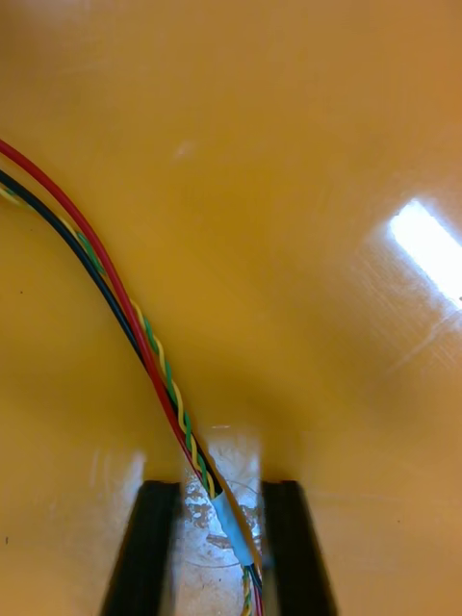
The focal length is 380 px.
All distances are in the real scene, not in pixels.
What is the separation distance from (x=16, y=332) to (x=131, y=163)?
4.6 centimetres

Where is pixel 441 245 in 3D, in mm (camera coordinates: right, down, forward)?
(47, -13, 81)

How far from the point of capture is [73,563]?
107 millimetres

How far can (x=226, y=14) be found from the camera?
6.8cm

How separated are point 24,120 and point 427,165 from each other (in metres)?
0.08

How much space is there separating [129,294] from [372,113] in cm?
6.1

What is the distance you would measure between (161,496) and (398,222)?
8.5 centimetres

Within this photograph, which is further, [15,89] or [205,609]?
[205,609]

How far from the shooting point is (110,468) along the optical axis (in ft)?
0.32

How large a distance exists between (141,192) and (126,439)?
5.9 centimetres

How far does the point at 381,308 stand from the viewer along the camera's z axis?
8.5 cm

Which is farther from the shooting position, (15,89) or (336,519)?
(336,519)

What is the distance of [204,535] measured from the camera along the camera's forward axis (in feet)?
0.34

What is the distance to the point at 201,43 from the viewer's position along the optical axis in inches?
2.71

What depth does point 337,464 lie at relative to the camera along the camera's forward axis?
9.7cm

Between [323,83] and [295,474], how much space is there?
0.09 metres

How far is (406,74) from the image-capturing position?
0.232 feet

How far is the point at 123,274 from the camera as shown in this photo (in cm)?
8.2

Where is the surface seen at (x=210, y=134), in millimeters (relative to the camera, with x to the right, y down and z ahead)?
(-2, -34, 73)

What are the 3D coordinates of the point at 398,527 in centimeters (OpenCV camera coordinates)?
(4.9, 6.1, 10.4)

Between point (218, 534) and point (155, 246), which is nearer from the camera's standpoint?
point (155, 246)
